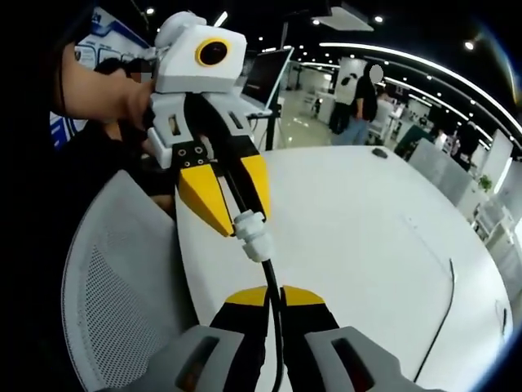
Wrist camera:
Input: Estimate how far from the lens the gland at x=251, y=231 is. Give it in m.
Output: About 0.103 m
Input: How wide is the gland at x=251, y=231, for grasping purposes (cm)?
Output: About 1.7 cm
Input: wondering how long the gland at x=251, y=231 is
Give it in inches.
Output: About 1.3 in
